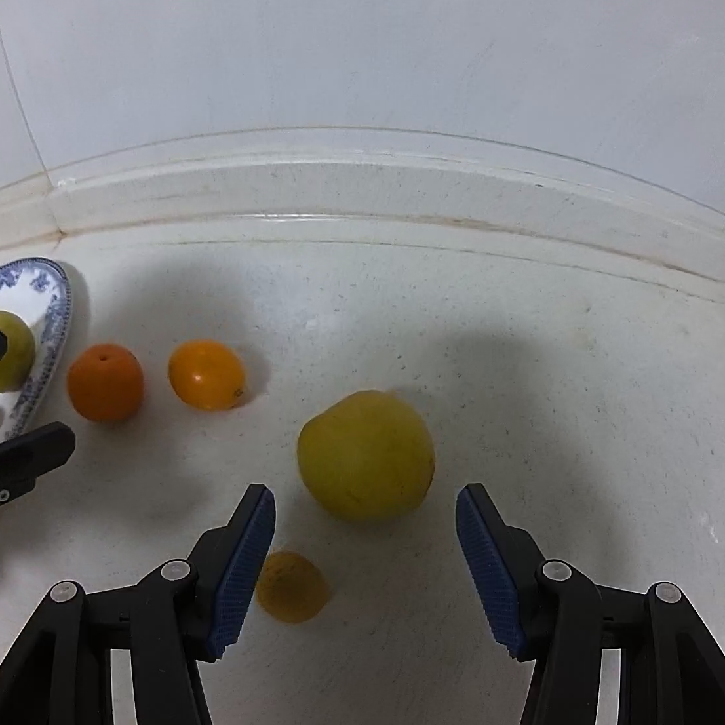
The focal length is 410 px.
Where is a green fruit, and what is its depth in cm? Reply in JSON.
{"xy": [364, 454], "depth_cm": 12.2}
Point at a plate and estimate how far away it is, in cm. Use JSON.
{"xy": [33, 288], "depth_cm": 21.4}
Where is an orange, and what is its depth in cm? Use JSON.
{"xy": [105, 377], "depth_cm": 15.0}
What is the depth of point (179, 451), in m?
0.17
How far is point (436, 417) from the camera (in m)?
0.18
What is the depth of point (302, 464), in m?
0.14
